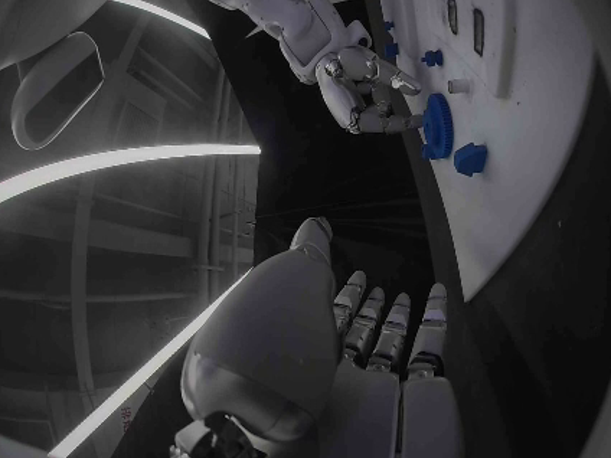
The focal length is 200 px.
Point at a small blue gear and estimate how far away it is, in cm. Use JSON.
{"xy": [437, 124], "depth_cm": 16.1}
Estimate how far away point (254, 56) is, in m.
1.311
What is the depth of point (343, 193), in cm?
121.1
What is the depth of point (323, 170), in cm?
133.4
